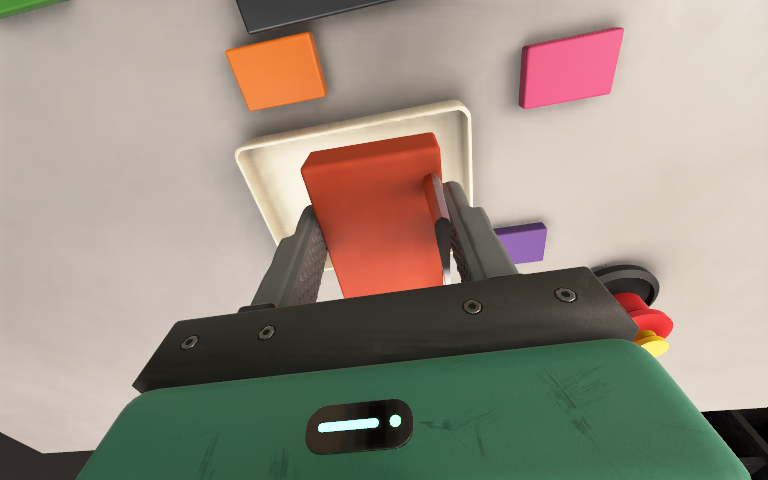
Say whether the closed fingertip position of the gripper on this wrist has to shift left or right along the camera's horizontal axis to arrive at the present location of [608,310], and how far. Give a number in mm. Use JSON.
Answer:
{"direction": "right", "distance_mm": 47}

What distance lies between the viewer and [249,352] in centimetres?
7.2

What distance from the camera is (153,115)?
0.244 m

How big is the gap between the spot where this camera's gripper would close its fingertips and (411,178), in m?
0.036

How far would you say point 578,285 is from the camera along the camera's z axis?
2.78 inches

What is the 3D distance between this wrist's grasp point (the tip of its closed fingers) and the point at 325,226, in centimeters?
3.4

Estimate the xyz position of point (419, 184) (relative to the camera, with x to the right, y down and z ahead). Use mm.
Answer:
(15, -24, 133)

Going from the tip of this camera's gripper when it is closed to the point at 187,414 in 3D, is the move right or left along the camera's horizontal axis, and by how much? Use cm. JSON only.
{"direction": "left", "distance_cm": 3.9}

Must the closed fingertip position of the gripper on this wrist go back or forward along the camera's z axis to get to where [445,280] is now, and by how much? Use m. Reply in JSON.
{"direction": "back", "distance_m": 0.048}

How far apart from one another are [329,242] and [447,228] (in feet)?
0.225

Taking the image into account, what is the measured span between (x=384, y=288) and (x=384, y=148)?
76mm

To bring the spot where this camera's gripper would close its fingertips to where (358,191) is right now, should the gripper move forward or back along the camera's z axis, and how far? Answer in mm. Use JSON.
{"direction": "back", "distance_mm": 29}

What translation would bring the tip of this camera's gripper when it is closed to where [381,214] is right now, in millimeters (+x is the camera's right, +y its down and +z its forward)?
(-1, 5, -22)

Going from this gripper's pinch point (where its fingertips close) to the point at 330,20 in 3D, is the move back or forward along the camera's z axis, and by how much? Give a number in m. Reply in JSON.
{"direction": "forward", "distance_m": 0.042}

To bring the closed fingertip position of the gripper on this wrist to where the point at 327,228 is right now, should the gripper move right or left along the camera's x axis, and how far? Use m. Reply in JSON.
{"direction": "left", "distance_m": 0.026}

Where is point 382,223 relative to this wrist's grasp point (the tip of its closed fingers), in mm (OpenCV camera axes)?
(0, 9, -19)

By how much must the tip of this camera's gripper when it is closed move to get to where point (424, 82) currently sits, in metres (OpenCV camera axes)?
(0.031, -0.100, 0.063)

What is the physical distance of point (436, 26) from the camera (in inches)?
8.14

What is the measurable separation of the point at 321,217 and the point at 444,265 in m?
0.063

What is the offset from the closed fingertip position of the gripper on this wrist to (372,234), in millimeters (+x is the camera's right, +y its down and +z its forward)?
(-5, 14, -16)
